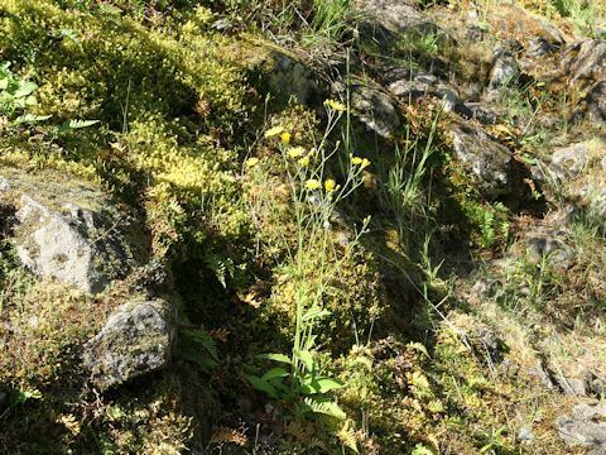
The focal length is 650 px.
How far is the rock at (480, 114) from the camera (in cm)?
740.6
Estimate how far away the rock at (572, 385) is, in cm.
491.8
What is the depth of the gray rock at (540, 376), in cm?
486.7
